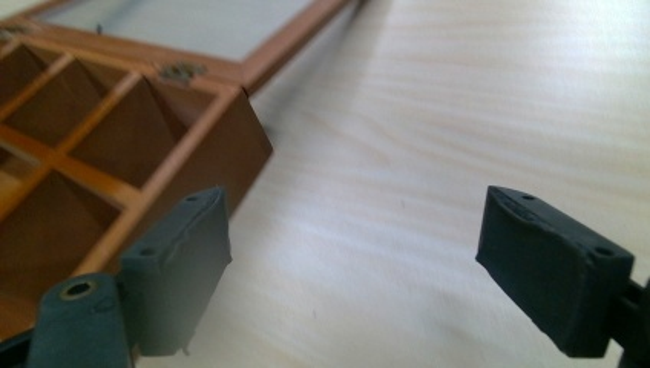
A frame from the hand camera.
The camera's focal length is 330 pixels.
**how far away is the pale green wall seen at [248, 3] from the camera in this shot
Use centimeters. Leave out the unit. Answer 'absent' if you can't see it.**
absent

**Determine whether the point at [264, 25] is positioned farther from the camera than the point at [430, 126].**
yes

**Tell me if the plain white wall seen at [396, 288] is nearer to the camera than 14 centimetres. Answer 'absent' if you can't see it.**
absent

